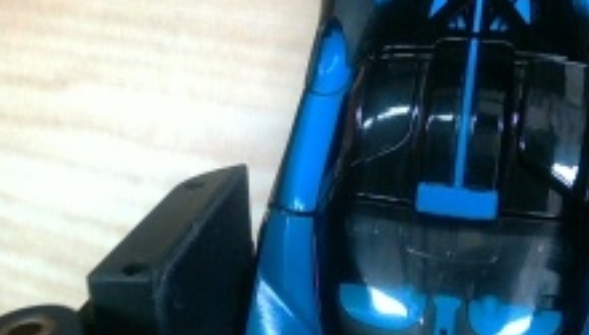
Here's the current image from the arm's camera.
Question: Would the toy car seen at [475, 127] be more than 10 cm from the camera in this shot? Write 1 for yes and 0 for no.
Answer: 0

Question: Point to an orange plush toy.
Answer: not in view

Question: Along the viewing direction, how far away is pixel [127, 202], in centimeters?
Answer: about 18.6 cm

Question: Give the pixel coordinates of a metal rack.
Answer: metal rack not found

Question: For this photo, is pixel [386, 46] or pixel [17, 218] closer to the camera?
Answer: pixel [386, 46]

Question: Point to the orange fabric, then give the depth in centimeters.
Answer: can't see any orange fabric

